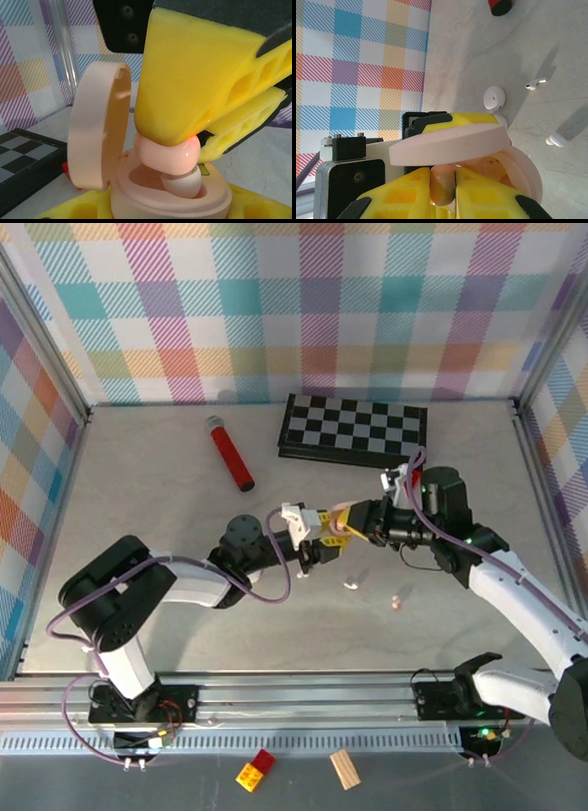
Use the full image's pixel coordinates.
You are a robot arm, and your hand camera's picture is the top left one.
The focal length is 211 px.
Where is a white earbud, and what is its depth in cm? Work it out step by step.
Pixel: (186, 185)
Edges: (165, 189), (201, 179)
Size in pixels = √((201 - 165)² + (189 - 179)²) = 37 px
Real size ≈ 1.1 cm
Depth = focal length · real size / size in pixels = 211 · 1.1 / 37 = 6.3 cm
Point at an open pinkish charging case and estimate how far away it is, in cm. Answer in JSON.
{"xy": [171, 209], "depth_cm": 5.2}
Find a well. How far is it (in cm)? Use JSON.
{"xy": [146, 178], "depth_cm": 6.7}
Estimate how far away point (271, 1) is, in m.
0.057
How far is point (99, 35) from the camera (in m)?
0.657
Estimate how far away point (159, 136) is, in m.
0.060
